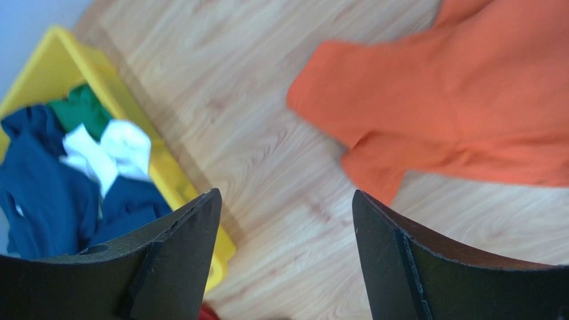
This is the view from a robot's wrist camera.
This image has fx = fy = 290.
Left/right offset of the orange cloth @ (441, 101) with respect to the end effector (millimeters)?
146 mm right.
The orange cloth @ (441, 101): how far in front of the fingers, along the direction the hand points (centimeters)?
14.1 cm.
